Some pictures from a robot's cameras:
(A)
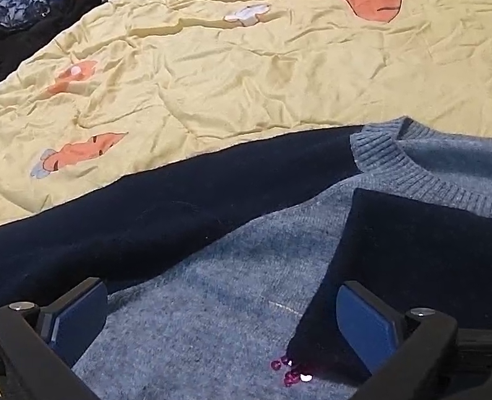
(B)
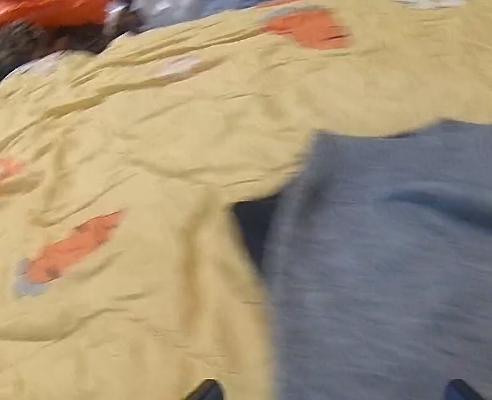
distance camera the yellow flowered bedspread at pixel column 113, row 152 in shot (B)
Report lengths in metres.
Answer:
around 0.425 metres
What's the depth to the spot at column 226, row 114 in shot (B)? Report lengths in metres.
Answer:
around 0.421 metres
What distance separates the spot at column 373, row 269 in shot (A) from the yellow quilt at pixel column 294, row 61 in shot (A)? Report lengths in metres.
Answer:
around 0.273 metres
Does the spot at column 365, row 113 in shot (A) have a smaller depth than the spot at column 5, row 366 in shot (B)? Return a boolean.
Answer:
false
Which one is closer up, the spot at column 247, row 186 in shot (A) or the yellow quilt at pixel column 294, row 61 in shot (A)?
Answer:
the spot at column 247, row 186 in shot (A)
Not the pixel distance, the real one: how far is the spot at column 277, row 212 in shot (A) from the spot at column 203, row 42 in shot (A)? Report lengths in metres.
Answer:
around 0.304 metres
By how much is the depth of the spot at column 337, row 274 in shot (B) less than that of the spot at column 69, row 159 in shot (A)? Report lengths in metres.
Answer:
0.183 metres
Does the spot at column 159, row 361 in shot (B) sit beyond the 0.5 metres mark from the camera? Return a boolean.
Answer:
false
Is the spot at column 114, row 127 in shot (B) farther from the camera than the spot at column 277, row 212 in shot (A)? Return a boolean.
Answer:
true
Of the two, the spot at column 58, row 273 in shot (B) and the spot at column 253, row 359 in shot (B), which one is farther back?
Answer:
the spot at column 58, row 273 in shot (B)
